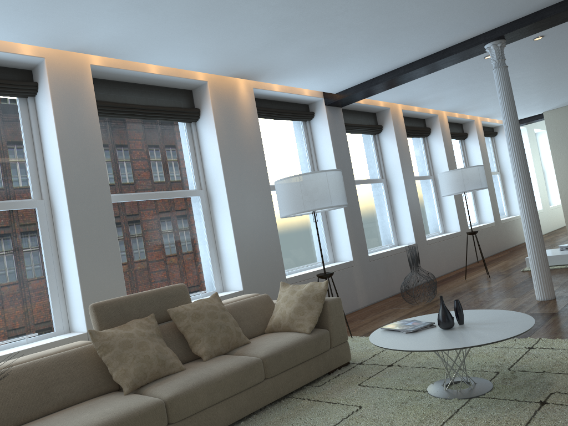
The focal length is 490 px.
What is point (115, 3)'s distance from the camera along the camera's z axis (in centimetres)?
347

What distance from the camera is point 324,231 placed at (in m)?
7.03

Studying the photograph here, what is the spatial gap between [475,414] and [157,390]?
1.84m

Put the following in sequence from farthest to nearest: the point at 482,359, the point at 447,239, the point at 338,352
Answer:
the point at 447,239 > the point at 338,352 > the point at 482,359

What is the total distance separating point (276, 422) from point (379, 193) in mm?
5653

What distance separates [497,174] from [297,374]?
415 inches

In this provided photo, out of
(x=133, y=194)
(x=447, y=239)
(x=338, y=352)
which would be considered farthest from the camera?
(x=447, y=239)

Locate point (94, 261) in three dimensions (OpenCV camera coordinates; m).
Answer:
(-1.61, 0.41, 4.17)

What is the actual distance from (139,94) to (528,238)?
175 inches

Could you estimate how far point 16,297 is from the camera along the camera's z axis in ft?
13.1

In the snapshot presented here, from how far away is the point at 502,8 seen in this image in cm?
481

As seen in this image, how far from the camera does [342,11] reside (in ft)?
14.0

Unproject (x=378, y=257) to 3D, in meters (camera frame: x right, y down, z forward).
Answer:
(1.41, 0.66, 7.33)

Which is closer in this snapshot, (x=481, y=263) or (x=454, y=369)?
(x=454, y=369)

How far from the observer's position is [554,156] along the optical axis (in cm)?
1151

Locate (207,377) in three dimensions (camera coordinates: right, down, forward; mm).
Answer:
(-482, 1039, 3107)

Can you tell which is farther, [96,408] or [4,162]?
[4,162]

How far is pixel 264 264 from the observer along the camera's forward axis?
5.61 metres

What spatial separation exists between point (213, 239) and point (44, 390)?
283 centimetres

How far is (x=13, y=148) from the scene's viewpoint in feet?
13.8

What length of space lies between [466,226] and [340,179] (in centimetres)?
588

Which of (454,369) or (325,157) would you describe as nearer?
(454,369)

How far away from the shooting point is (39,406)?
2.83 meters
